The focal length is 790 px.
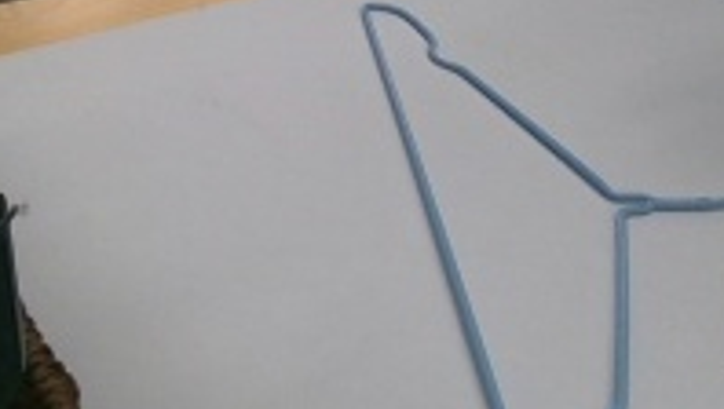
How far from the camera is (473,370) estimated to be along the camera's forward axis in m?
0.309

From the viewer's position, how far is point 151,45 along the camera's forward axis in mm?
452

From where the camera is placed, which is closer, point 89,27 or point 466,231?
point 466,231

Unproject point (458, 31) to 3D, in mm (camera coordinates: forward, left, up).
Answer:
(520, -62, 113)

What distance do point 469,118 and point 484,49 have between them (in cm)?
8.1

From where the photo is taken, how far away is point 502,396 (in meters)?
0.303

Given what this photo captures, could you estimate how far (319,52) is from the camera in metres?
0.472

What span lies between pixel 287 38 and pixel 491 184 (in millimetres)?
163

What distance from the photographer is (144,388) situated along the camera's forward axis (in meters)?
0.278

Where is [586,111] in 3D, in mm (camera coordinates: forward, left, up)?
(467, -128, 54)

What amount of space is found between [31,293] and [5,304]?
23.5 centimetres

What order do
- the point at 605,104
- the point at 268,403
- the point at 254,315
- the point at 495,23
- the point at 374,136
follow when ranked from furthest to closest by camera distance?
the point at 495,23
the point at 605,104
the point at 374,136
the point at 254,315
the point at 268,403

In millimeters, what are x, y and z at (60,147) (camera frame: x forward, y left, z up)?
(369, 145, 27)

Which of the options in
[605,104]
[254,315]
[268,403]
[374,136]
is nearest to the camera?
[268,403]

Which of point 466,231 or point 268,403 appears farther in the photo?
point 466,231

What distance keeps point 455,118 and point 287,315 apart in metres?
0.177

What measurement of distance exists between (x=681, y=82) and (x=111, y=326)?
38.6 centimetres

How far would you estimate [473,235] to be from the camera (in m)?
0.370

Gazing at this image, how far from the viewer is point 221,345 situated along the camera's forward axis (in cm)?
29.7

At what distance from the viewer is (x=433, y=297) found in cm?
33.5

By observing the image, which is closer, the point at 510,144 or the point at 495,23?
the point at 510,144

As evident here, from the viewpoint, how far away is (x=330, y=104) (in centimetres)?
43.4

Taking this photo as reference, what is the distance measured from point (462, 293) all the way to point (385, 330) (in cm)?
4.0
